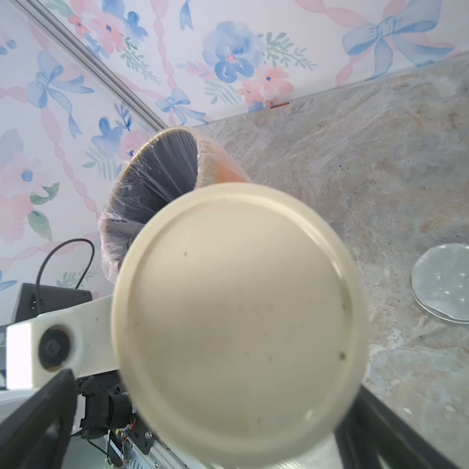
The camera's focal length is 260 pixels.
Input: So is the round silver lid left of the fingers, or right of them?
[A] left
[B] right
Output: [B] right
Input: How much does the wrist need to advance for the fingertips to be even with the round silver lid?
[A] 12 inches
[B] 7 inches
[C] 4 inches
[D] 19 inches
Output: [B] 7 inches
